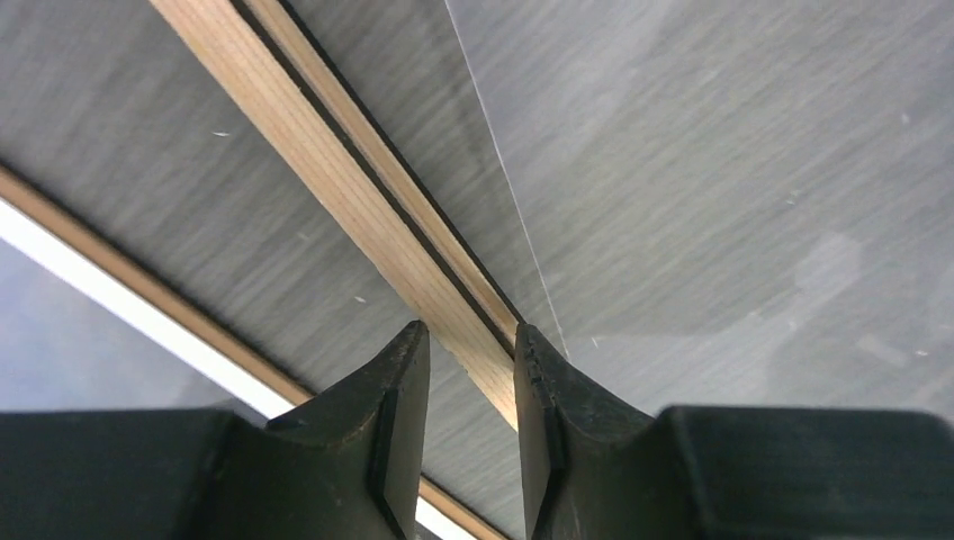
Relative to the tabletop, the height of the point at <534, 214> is 0.0 cm.
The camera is 13.8 cm above the tabletop.
